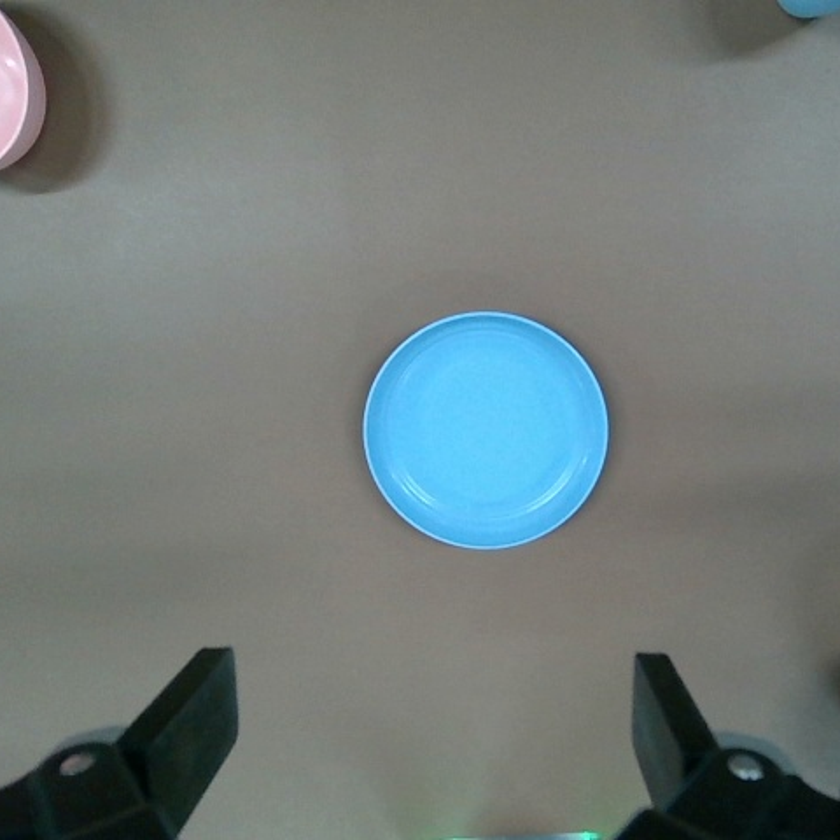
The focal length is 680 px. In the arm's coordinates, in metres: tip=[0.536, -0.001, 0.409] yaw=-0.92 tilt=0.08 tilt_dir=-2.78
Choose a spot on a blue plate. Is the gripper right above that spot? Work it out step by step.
Blue plate: at (485, 429)
Going straight down, the gripper lands at: (478, 399)
Gap right in the image ≈ 0.005 m
Gap up in the image ≈ -0.026 m
Image right, in the arm's axes = (cos(yaw), sin(yaw)) = (cos(-0.92), sin(-0.92)) = (0.606, -0.796)
Image up, in the arm's axes = (-sin(yaw), cos(yaw)) = (0.796, 0.606)
Move = gap right × image right + gap up × image up = 0.005 × (0.606, -0.796) + (-0.026) × (0.796, 0.606) = (-0.018, -0.020) m
Target = tip + move = (0.536, -0.001) + (-0.018, -0.020) = (0.518, -0.021) m
Distance to move = √((-0.018)² + (-0.020)²) = 0.027 m
Lined up (within 0.02 m)? 0.027 ≥ 0.02, so no
